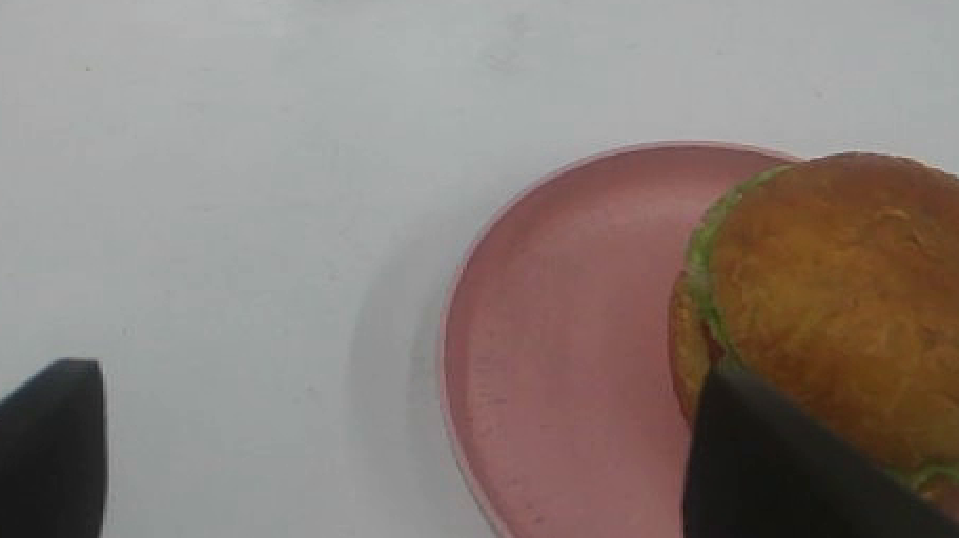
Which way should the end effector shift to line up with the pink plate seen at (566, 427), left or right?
Right
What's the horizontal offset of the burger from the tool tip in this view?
Right: 12.5 cm
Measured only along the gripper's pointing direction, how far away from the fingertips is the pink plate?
Approx. 20.9 cm
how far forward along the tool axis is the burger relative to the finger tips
Approx. 15.1 cm
